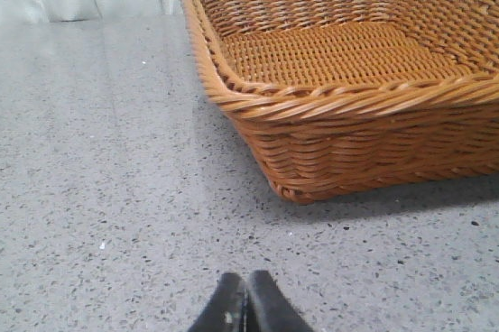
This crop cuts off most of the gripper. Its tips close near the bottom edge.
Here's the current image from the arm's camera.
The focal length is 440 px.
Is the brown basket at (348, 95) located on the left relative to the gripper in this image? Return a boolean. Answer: false
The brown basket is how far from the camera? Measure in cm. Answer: 16.6
